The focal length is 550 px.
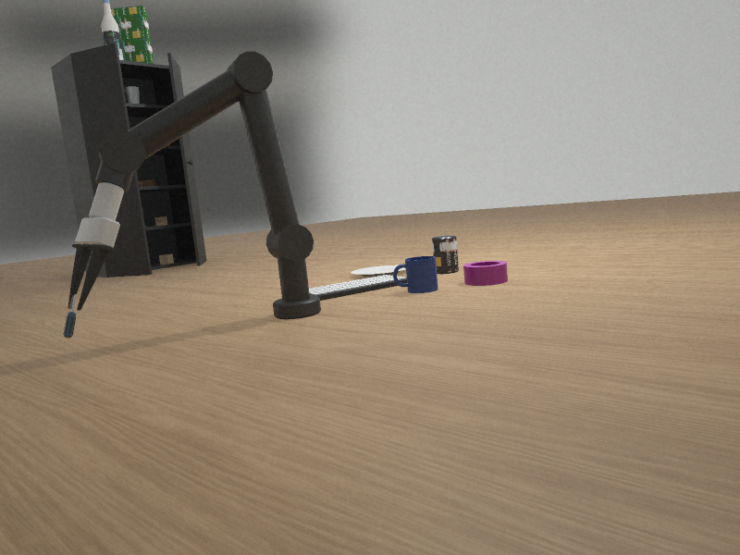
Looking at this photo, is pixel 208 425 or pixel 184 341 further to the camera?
pixel 184 341

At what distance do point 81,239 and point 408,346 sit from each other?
2.198 ft

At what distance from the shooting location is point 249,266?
244.6 centimetres

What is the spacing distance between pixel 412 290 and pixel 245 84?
0.62 m

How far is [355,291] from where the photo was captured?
1460mm

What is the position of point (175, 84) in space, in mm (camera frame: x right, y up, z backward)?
(-919, 910, -2609)

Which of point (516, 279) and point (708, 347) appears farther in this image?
point (516, 279)

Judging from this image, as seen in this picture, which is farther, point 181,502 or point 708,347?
point 708,347

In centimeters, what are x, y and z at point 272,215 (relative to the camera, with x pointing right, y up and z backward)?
(-21.2, 13.4, -120.2)

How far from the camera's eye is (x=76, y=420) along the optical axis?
70.8 centimetres

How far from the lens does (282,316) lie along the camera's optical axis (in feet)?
3.99

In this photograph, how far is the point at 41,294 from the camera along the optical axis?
2156 millimetres

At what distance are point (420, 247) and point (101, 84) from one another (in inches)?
62.26

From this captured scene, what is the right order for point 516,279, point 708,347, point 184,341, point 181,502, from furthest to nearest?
point 516,279, point 184,341, point 708,347, point 181,502

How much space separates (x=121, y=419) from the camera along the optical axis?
2.283 feet

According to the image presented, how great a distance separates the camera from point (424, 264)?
4.486 feet

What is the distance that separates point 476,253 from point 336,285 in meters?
0.76

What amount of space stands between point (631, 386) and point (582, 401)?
3.02 inches

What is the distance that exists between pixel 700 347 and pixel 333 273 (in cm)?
131.9

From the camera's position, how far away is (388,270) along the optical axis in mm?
1837

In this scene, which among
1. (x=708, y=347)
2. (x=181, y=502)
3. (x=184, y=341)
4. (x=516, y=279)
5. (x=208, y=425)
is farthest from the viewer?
(x=516, y=279)

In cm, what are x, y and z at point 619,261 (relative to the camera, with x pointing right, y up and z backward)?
(71.3, 4.6, -158.1)

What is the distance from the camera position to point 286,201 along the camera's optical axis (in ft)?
3.93
